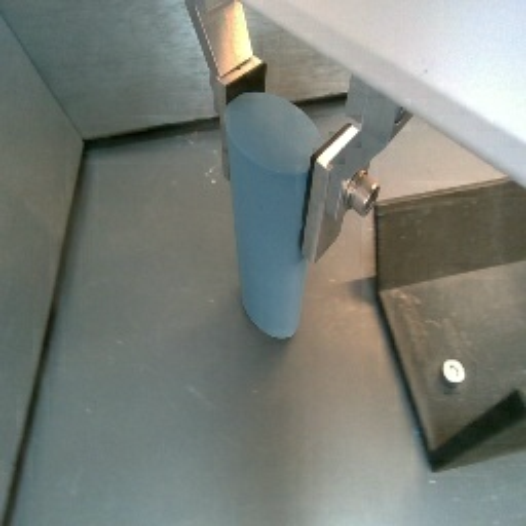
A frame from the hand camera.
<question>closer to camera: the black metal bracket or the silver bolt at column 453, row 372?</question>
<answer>The silver bolt</answer>
